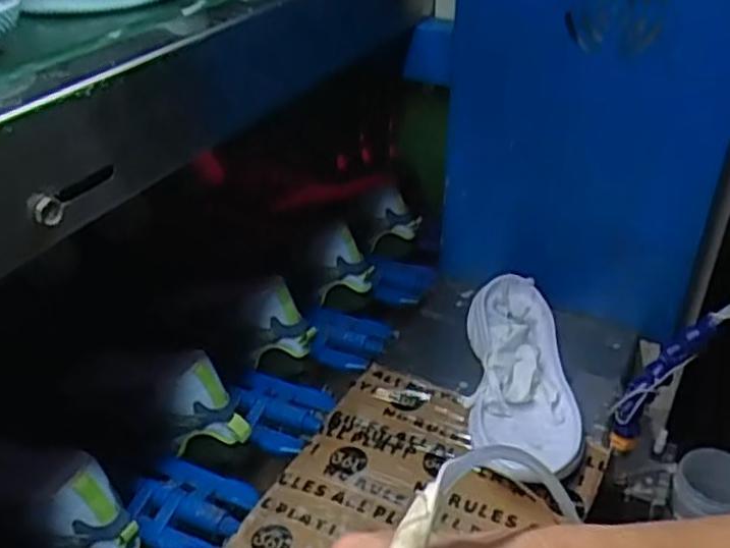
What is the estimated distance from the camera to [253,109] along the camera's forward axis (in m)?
1.016

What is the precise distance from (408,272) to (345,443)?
0.336 metres

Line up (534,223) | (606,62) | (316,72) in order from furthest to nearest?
1. (534,223)
2. (316,72)
3. (606,62)

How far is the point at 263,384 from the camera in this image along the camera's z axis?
0.824 meters

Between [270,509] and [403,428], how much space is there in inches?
5.88

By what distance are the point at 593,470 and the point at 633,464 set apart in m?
0.091

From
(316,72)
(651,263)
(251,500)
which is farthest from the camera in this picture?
(651,263)

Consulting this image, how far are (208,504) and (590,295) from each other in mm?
925

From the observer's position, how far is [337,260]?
3.000ft

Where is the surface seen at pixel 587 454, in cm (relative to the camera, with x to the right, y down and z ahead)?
(20.4, 16.6, 68.9)

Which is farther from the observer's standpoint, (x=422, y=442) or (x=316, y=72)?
(x=316, y=72)

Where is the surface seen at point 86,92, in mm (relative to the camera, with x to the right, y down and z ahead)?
(-151, -99, 408)

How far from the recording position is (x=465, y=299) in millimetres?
902

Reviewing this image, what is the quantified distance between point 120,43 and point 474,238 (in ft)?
2.799

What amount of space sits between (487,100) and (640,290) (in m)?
0.645

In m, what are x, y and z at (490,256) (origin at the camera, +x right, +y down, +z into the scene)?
(0.216, -0.031, 1.297)

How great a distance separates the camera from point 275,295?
79.7 cm

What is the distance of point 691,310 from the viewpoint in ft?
3.238

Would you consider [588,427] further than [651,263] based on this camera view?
No

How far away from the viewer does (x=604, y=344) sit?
827 mm

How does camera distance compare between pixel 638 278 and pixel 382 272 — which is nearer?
pixel 382 272

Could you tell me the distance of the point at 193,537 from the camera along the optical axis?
66.1cm

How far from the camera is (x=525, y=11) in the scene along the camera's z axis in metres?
0.730
